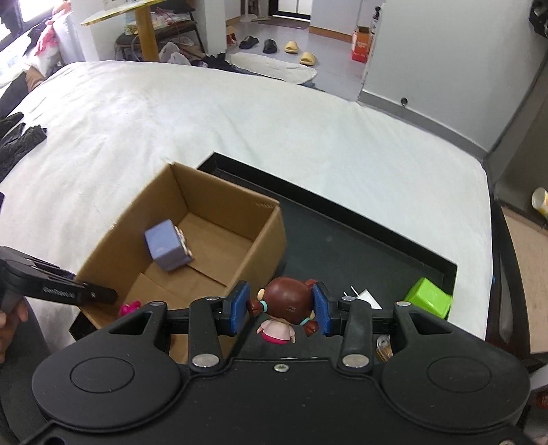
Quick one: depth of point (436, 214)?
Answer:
39.5 cm
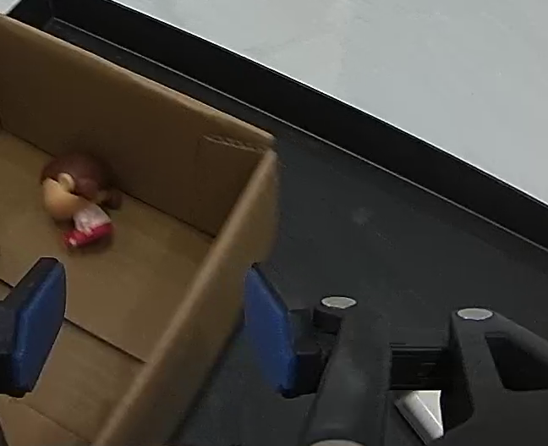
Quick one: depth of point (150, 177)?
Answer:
28.4 cm
